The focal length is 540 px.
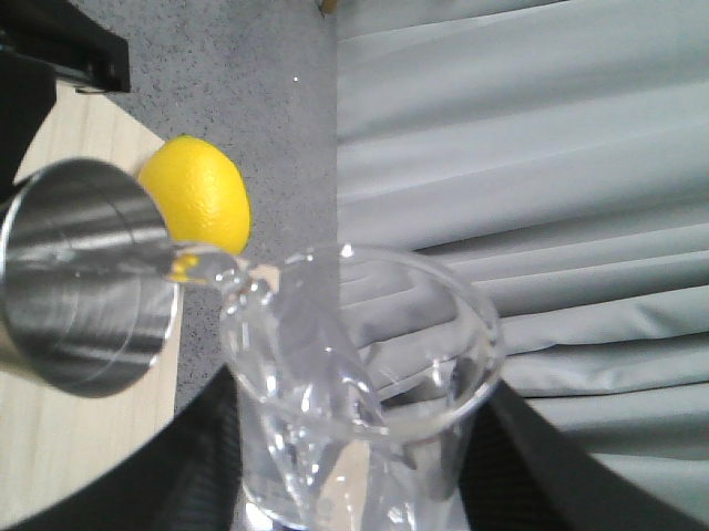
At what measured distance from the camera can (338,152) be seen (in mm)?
785

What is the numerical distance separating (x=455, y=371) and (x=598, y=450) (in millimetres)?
512

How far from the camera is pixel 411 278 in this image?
15.7 centimetres

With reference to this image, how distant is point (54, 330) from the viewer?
0.106m

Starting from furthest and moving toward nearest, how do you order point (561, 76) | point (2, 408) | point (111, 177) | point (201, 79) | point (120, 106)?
point (561, 76), point (201, 79), point (120, 106), point (2, 408), point (111, 177)

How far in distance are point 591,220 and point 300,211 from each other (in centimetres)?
34.5

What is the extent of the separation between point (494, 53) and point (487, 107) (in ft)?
0.233

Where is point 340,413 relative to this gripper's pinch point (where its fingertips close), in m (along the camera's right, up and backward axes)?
(-0.005, -0.006, -0.013)

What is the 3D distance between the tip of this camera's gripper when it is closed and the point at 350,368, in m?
0.017

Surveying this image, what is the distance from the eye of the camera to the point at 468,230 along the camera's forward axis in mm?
676

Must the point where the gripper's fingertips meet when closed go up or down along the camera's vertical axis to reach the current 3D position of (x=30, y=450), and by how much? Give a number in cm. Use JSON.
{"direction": "down", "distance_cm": 5.6}

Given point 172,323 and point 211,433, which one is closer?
point 211,433

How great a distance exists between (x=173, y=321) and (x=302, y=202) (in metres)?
0.515

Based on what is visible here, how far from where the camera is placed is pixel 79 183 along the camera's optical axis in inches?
4.26

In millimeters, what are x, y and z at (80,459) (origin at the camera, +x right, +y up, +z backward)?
(-137, -101, -269)

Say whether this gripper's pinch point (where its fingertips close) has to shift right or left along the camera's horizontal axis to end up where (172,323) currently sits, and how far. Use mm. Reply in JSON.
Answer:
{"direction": "left", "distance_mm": 43}

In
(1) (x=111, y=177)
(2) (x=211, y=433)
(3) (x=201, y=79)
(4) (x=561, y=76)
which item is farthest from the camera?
(4) (x=561, y=76)

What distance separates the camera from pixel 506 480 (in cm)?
8.4

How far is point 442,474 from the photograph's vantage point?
10.1 centimetres

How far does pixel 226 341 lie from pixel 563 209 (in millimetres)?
613

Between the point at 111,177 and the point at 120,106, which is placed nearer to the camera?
the point at 111,177

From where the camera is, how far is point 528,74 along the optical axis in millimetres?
726

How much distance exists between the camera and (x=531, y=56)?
28.49 inches

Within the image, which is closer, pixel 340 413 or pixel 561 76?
pixel 340 413

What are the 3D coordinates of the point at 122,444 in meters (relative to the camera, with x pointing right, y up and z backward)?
(-0.128, -0.103, -0.296)

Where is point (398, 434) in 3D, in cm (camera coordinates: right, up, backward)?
(0.6, -2.7, -8.1)
